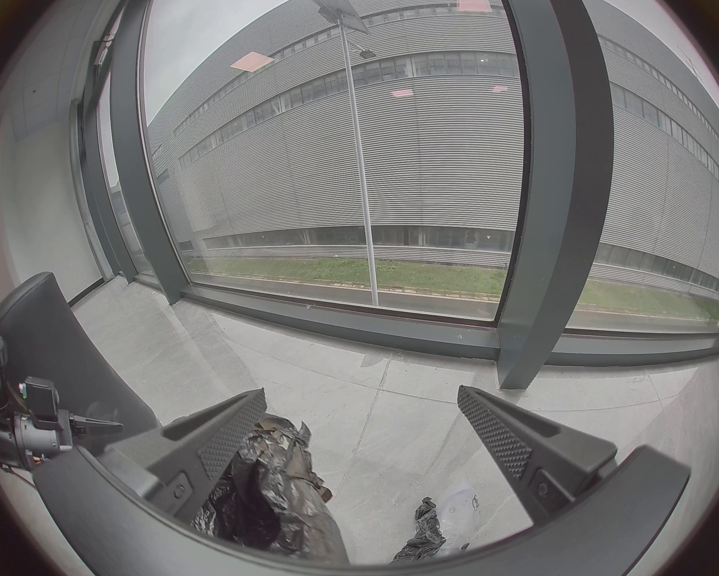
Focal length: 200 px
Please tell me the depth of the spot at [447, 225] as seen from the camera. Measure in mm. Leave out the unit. 407
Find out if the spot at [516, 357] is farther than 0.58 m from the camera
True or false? false
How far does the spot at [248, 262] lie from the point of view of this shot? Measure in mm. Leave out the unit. 689
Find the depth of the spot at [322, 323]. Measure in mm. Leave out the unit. 558
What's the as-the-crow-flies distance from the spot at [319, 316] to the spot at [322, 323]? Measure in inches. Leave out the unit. 1
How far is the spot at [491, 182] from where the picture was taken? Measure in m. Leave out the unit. 0.33
